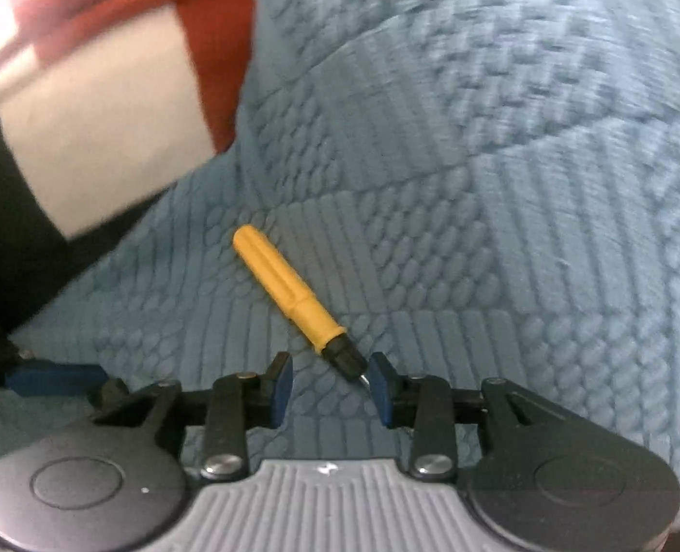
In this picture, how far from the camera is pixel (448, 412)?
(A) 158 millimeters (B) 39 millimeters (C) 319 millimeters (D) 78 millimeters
(D) 78 millimeters
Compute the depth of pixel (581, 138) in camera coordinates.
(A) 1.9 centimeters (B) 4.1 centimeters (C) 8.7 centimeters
(C) 8.7 centimeters
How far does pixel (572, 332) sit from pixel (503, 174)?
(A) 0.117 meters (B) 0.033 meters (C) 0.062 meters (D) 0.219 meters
(C) 0.062 meters
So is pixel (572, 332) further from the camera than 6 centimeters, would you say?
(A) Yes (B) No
(A) Yes
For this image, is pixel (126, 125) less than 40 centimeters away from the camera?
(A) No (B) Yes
(B) Yes
